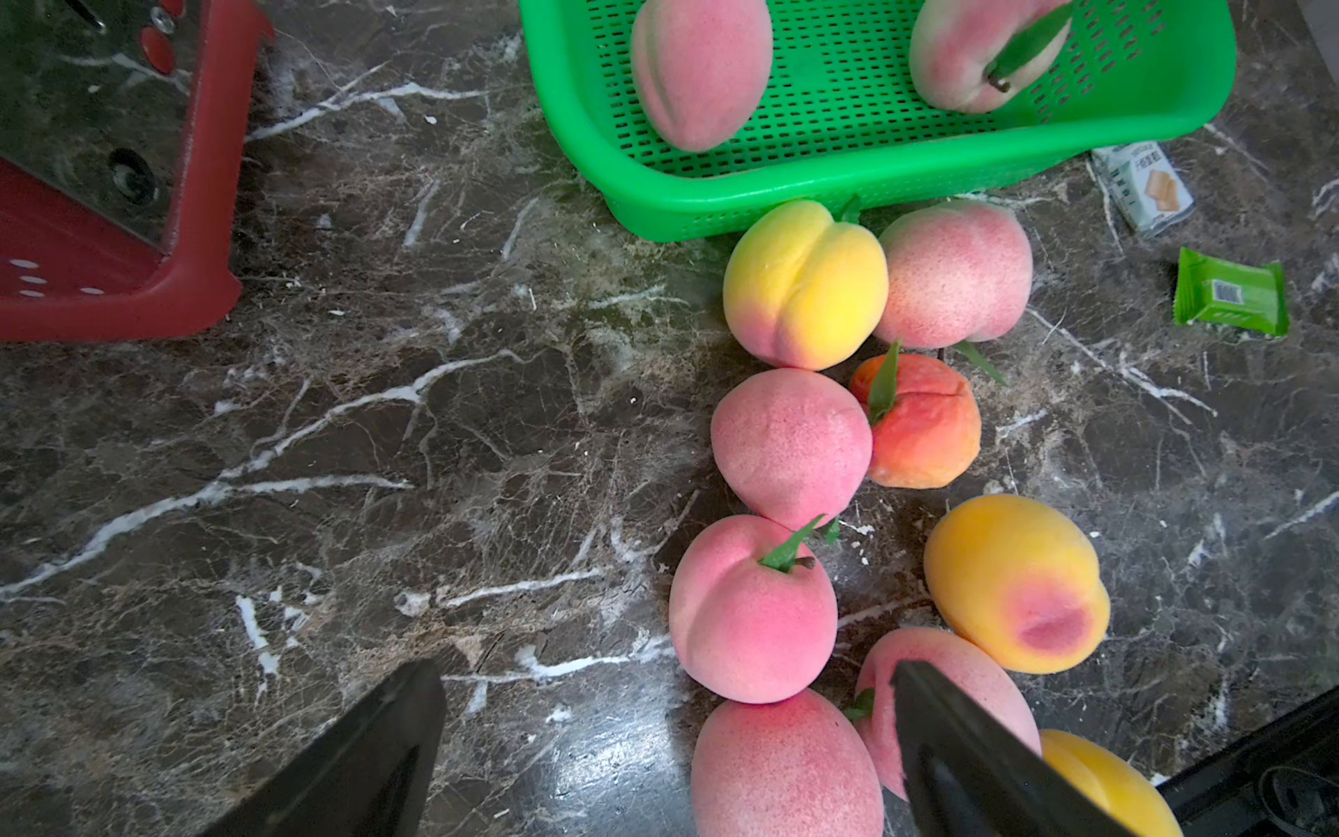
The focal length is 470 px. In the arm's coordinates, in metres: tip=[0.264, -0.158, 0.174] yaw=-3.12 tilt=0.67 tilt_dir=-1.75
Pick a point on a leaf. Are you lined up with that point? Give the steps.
Leaf: at (886, 381)
Spot straight below the gripper: (618, 573)
Offset right in the picture: about 0.132 m
Offset up in the picture: about 0.092 m
Picture right, in the arm's axes = (cos(yaw), sin(yaw)) = (cos(-3.12), sin(-3.12)) = (-1.000, -0.022)
Picture up, in the arm's axes = (-sin(yaw), cos(yaw)) = (0.022, -1.000)
Move = offset right * picture right + offset up * picture up = 0.132 * (-1.000, -0.022) + 0.092 * (0.022, -1.000) = (-0.130, -0.095) m
Goal = tip + move = (0.264, -0.158) + (-0.130, -0.095) = (0.134, -0.253) m
Length of the move = sqrt((-0.130)^2 + (-0.095)^2) = 0.161 m
Lined up (within 0.02 m)? 0.161 >= 0.02, so no
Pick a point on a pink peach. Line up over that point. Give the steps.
Pink peach: at (783, 771)
Spot straight below the gripper: (618, 573)
Offset right in the picture: about 0.065 m
Offset up in the picture: about -0.066 m
Picture right, in the arm's axes = (cos(yaw), sin(yaw)) = (cos(-3.12), sin(-3.12)) = (-1.000, -0.022)
Picture up, in the arm's axes = (-sin(yaw), cos(yaw)) = (0.022, -1.000)
Move = offset right * picture right + offset up * picture up = 0.065 * (-1.000, -0.022) + (-0.066) * (0.022, -1.000) = (-0.066, 0.065) m
Goal = tip + move = (0.264, -0.158) + (-0.066, 0.065) = (0.198, -0.093) m
Length of the move = sqrt((-0.066)^2 + 0.065^2) = 0.093 m
Lined up already (within 0.02 m)? 0.093 >= 0.02, so no
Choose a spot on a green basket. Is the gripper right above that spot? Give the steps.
Green basket: at (844, 134)
Spot straight below the gripper: (618, 573)
Offset right in the picture: about 0.148 m
Offset up in the picture: about 0.264 m
Picture right, in the arm's axes = (cos(yaw), sin(yaw)) = (cos(-3.12), sin(-3.12)) = (-1.000, -0.022)
Picture up, in the arm's axes = (-sin(yaw), cos(yaw)) = (0.022, -1.000)
Move = offset right * picture right + offset up * picture up = 0.148 * (-1.000, -0.022) + 0.264 * (0.022, -1.000) = (-0.142, -0.267) m
Goal = tip + move = (0.264, -0.158) + (-0.142, -0.267) = (0.122, -0.425) m
Length of the move = sqrt((-0.142)^2 + (-0.267)^2) = 0.302 m
Lined up (within 0.02 m)? 0.302 >= 0.02, so no
